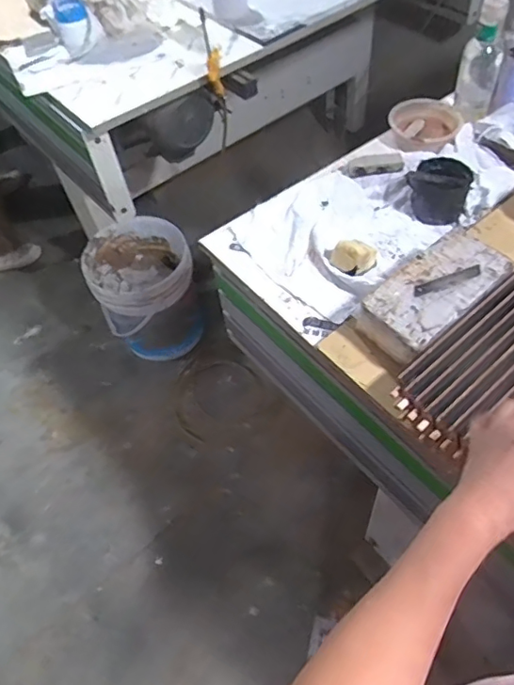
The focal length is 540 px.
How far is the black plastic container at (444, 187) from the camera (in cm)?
86.0
